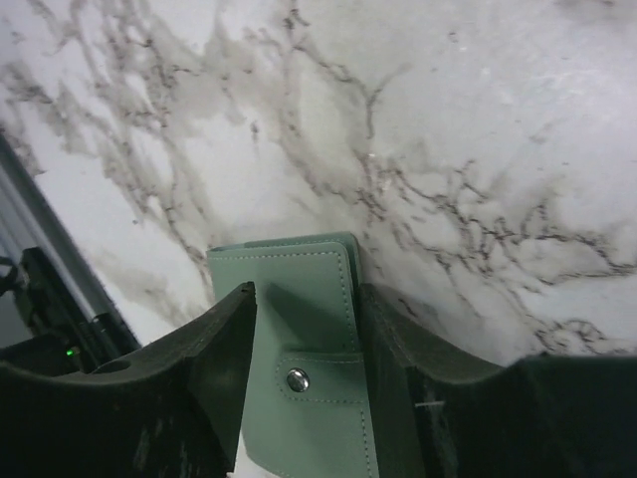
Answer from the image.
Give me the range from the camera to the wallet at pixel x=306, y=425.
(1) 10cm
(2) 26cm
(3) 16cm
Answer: 3
